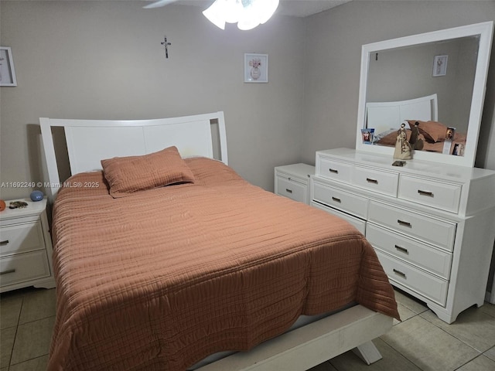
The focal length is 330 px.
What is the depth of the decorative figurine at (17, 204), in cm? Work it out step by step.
Edges: (8, 206), (28, 203)
Actual size ≈ 14.7 cm
Size in the image = √((28 − 8)² + (206 − 203)²) = 20 px
Depth = focal length × actual size / size in the image = 330 × 14.7 / 20 = 242.6 cm
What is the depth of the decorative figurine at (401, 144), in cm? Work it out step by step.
Edges: (405, 123), (401, 160)
Actual size ≈ 28.2 cm
Size in the image = √((405 − 401)² + (160 − 123)²) = 37 px
Depth = focal length × actual size / size in the image = 330 × 28.2 / 37 = 251.5 cm
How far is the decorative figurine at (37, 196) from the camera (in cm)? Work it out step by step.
Edges: (29, 195), (44, 195)
Actual size ≈ 11.1 cm
Size in the image = 44 − 29 = 15 px
Depth = focal length × actual size / size in the image = 330 × 11.1 / 15 = 244.2 cm
